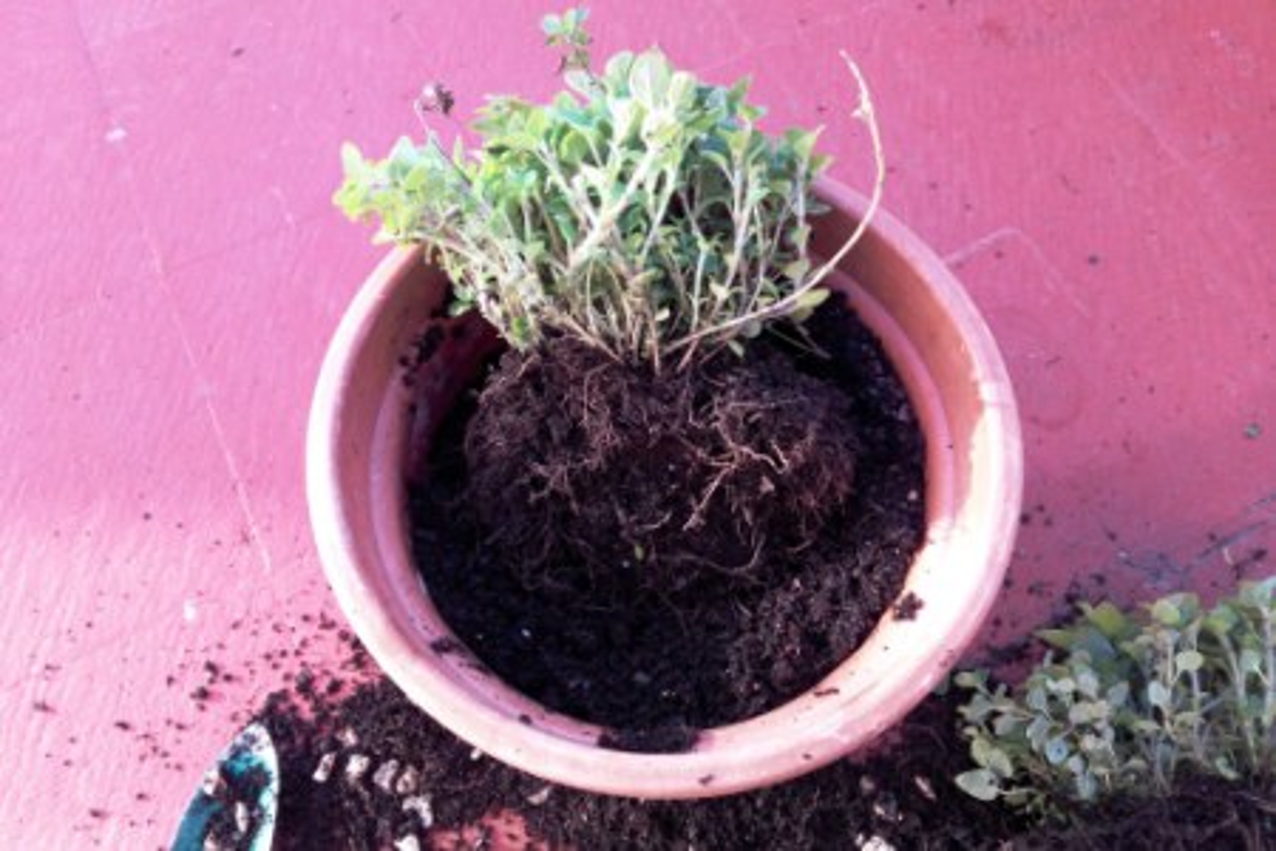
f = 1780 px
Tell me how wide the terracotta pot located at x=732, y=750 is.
Maybe 24.6 centimeters.
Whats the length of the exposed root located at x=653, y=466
It's 13.9 centimeters long.
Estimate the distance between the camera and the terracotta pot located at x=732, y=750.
It's about 60.2 centimeters away.
